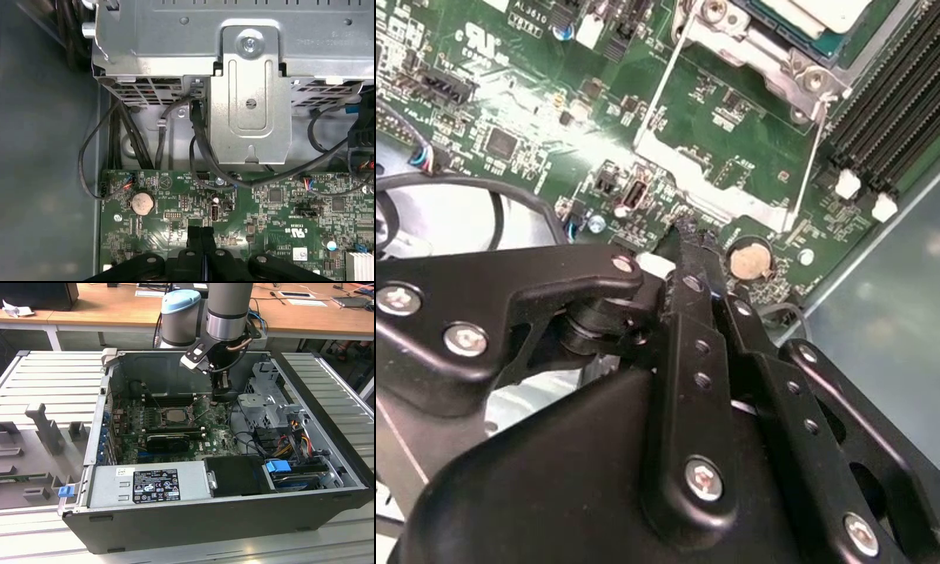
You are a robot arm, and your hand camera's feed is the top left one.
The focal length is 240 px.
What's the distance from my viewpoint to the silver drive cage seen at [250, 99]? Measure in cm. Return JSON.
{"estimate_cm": 14}
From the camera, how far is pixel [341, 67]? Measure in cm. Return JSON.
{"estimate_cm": 15}
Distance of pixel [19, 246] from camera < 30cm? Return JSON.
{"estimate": true}
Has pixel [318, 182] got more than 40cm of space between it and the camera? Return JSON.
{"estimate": false}
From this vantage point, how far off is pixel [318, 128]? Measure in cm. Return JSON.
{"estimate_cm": 24}
